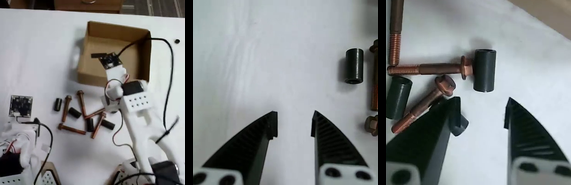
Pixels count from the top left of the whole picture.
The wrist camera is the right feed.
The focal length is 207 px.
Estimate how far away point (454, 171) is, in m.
0.208
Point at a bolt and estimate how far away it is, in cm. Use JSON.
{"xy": [428, 69], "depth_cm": 17.4}
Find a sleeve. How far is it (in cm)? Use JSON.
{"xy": [485, 70], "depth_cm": 16.9}
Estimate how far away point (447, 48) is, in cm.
18.2
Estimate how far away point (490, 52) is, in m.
0.166
